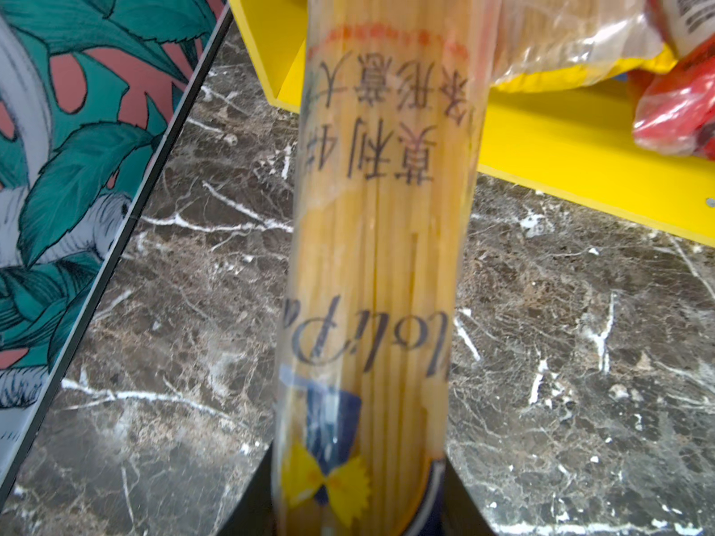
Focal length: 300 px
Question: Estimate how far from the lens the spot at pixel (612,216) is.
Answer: 0.309 m

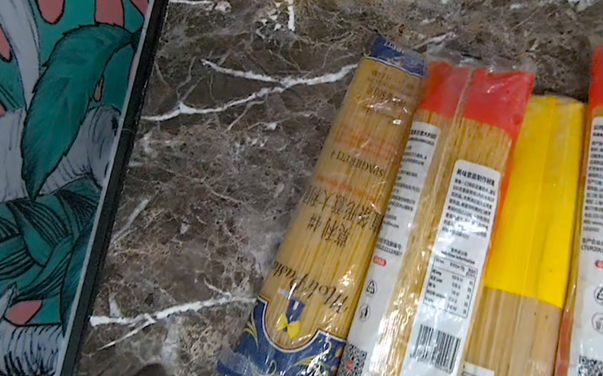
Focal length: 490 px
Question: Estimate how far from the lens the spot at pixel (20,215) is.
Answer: 0.453 m

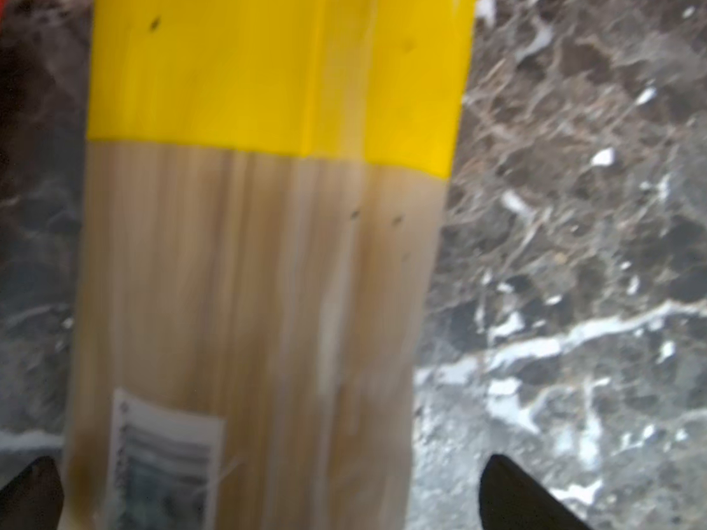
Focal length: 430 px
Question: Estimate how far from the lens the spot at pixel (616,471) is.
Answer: 0.154 m

